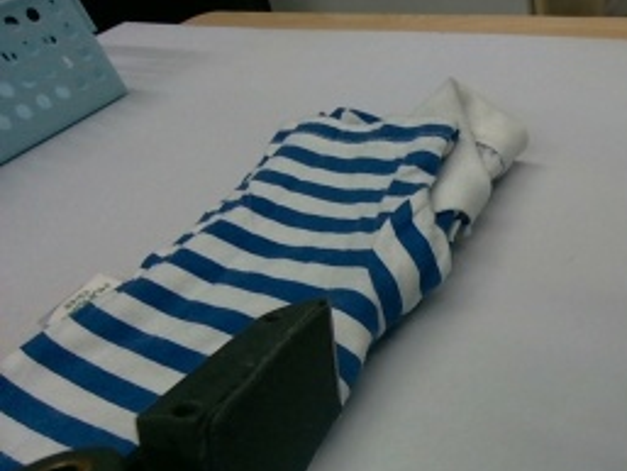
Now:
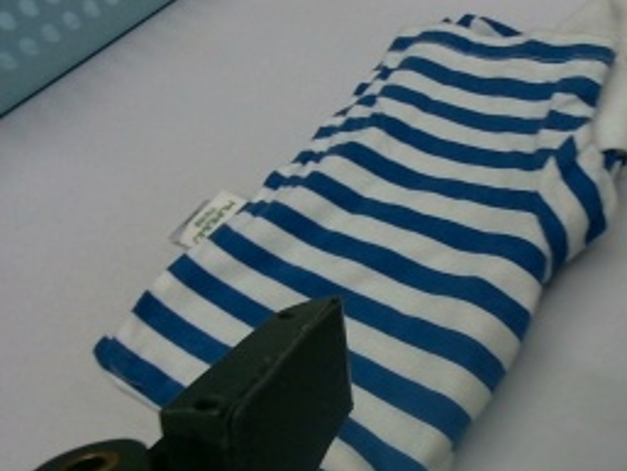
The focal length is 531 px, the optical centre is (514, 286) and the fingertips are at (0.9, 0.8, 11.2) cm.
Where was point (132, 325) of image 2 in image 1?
out of view
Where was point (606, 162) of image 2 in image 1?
[439, 220]
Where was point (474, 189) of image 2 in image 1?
[323, 253]
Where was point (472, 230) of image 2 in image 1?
[314, 288]
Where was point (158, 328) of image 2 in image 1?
[2, 406]
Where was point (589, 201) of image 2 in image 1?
[419, 254]
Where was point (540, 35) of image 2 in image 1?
[394, 120]
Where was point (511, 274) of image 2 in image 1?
[341, 323]
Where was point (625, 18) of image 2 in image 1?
[471, 102]
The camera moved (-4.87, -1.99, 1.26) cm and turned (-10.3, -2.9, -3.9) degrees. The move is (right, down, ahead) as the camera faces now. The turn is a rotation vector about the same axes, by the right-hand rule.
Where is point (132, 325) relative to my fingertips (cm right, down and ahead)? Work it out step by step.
In image 1: out of view, so can't triangulate
Depth by eye ≈ 19.1 cm
Right of the camera ≈ -13.9 cm
Down from the camera ≈ 1.4 cm
Offset = (right, down, depth) - fingertips = (-13.9, 1.4, 19.1) - (0.9, 0.8, 11.2) = (-14.8, 0.6, 7.9) cm
Would closing now pinch that exact spot? no
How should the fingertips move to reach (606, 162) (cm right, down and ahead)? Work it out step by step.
In image 1: (439, 220)
Lens distortion: small
Without the rotation = (439, 220) rotated by (10.3, 2.9, 3.9) degrees = (472, 116)
Shift in x = 472 - 606 = -134 px
Pixels from centre = 472 - 514 = -42 px
Depth = (focal length × move right - pixels from centre × move ahead) / shift = (531 × (-4.87) - (-42) × 1.26) / (-134) = (-2585.97 - (-52.92)) / (-134) = -2533.05 / (-134) = 18.9 cm
Right of the camera = (x - centre x) × depth / focal length = (606 - 514) × 18.9 / 531 = 3.3 cm
Down from the camera = (y - centre y) × depth / focal length = (162 - 286) × 18.9 / 531 = -4.4 cm
Offset = (right, down, depth) - fingertips = (3.3, -4.4, 18.9) - (0.9, 0.8, 11.2) = (2.4, -5.2, 7.7) cm
Would closing now pinch that exact spot? no
